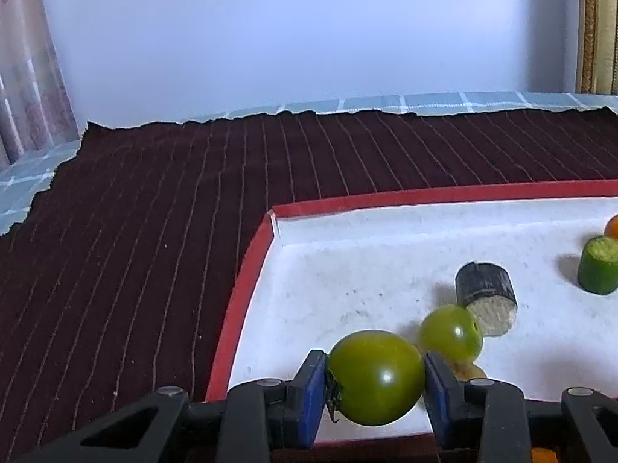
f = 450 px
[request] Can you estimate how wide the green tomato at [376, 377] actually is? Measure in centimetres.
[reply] Approximately 2.7 cm.
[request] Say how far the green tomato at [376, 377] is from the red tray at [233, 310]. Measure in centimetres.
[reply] Looks like 13.7 cm.
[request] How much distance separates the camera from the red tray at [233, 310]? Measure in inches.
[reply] Approximately 9.6 in.
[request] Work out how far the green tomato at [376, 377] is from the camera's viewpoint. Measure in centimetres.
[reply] 13.1 cm or so.
